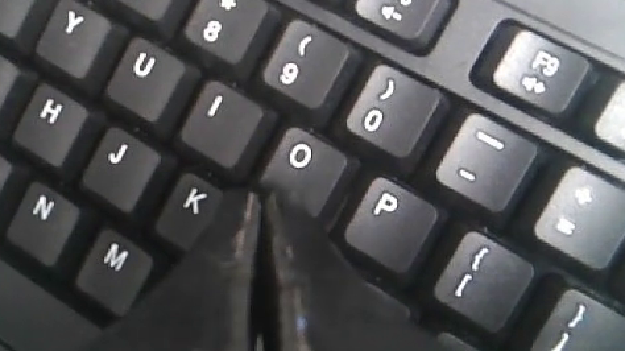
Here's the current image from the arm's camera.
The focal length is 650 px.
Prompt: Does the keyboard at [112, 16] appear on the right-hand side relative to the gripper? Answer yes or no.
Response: no

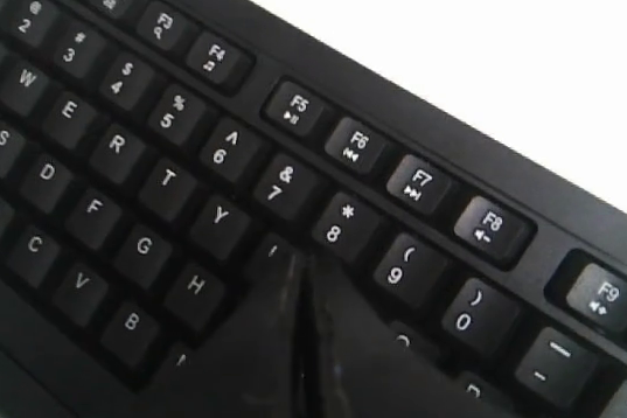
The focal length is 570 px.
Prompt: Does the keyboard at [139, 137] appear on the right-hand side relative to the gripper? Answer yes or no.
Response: no

